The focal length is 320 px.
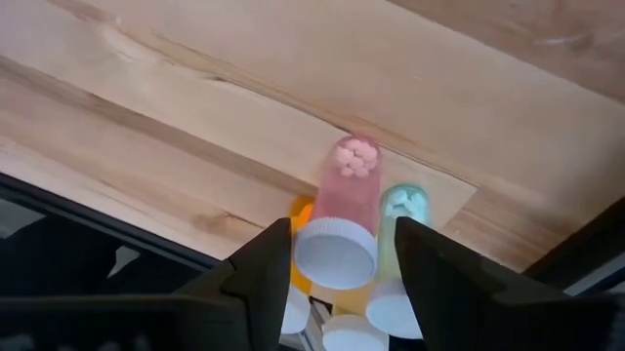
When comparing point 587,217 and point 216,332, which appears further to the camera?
point 587,217

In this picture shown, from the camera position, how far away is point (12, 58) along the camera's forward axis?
0.16 meters

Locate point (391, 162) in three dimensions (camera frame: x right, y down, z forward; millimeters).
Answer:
(34, -6, 147)

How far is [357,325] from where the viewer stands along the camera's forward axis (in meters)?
0.12

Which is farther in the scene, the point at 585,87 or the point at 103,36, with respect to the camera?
the point at 103,36

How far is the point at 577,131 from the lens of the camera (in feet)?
0.40

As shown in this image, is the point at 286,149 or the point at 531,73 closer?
the point at 531,73

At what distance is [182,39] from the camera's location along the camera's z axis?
0.439 feet

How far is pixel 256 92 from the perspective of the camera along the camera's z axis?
0.14 metres

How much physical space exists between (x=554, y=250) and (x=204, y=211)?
7.58 inches

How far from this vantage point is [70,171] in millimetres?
199

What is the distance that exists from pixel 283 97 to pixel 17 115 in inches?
6.40

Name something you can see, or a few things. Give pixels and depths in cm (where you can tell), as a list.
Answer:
- orange bottle [301, 214]
- tabletop [196, 108]: 15.2 cm
- pink medicine bottle [344, 209]: 11.5 cm
- pale blue-green bottle [402, 209]: 15.0 cm

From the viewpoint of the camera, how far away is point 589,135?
121 mm

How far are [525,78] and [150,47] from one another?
0.15 metres

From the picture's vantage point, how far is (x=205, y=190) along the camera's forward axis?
184mm

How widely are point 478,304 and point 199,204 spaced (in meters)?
0.17

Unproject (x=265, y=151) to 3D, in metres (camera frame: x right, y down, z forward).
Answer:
(-0.027, -0.012, 0.158)
